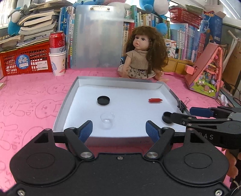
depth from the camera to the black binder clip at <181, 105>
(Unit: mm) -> 270 millimetres.
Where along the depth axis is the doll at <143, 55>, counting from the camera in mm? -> 423 millimetres.
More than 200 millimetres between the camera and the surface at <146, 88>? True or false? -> True.
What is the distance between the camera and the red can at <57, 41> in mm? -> 330 millimetres.
